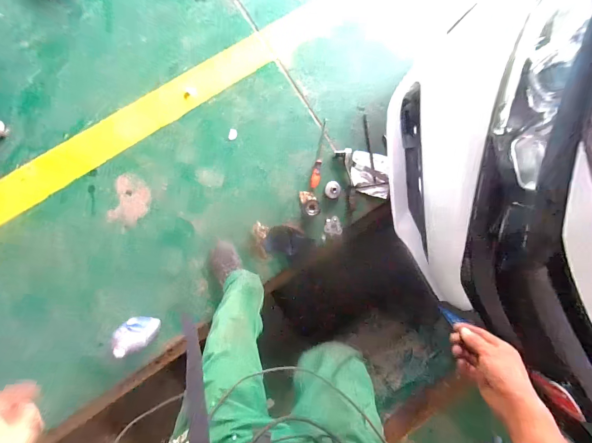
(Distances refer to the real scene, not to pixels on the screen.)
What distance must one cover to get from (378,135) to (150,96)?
0.865 metres

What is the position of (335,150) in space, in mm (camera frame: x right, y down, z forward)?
(157, -284, 1189)

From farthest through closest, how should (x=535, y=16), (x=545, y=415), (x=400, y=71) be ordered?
1. (x=400, y=71)
2. (x=535, y=16)
3. (x=545, y=415)

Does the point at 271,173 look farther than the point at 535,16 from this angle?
Yes

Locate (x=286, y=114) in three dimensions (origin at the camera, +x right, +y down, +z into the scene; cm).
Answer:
(-3.6, -41.9, 115.6)

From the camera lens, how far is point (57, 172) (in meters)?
1.073

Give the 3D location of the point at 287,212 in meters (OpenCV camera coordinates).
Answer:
(-0.033, -0.037, 1.185)

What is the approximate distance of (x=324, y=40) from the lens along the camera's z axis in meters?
1.166

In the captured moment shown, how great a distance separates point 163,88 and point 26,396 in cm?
97.7

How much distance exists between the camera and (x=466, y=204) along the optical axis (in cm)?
71.5

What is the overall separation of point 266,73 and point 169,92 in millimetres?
369

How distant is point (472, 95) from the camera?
0.682 metres

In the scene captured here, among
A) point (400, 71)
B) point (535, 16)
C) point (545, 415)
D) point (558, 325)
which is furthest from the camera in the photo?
point (400, 71)

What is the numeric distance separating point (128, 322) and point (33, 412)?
67.2cm

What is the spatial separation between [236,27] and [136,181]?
70.2 cm

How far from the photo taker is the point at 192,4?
1100 mm

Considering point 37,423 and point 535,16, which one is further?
point 535,16

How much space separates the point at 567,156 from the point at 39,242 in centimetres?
155.1

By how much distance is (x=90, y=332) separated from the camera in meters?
1.140

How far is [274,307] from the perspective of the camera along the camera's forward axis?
1.189m

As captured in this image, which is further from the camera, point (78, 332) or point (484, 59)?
point (78, 332)

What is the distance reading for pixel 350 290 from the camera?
125.1 cm

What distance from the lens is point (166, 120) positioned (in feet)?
3.603
